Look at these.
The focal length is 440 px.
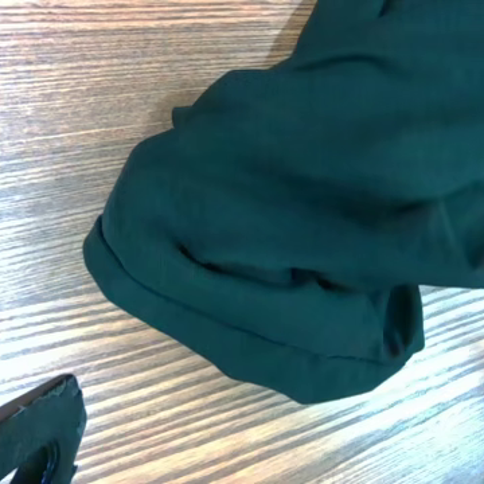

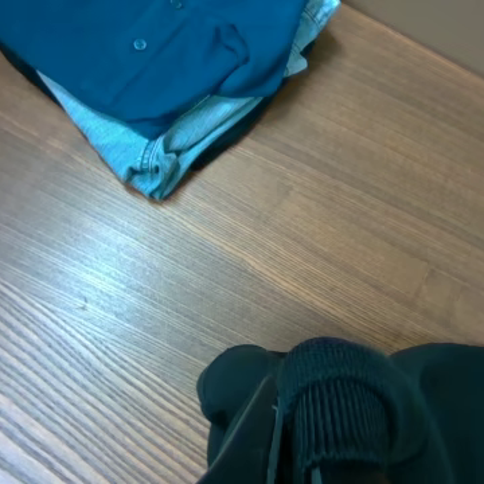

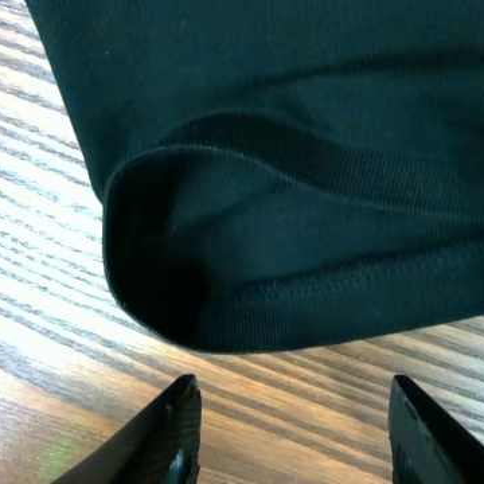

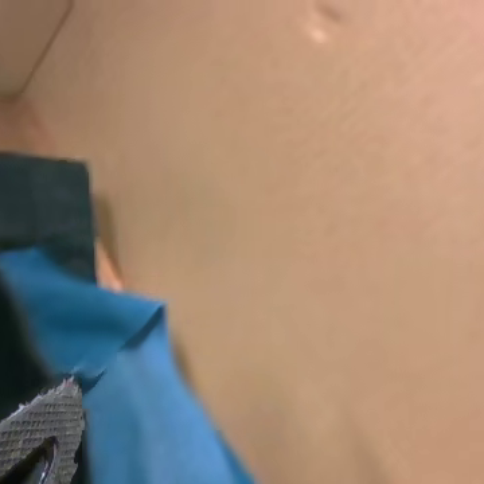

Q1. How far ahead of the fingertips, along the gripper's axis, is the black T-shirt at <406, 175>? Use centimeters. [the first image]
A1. 15.6

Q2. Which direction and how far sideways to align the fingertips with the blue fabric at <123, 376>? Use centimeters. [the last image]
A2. left by 8.9

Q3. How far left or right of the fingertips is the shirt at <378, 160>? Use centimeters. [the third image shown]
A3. right by 2.2

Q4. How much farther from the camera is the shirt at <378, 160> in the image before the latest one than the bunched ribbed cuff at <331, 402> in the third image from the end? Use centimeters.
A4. 3.7

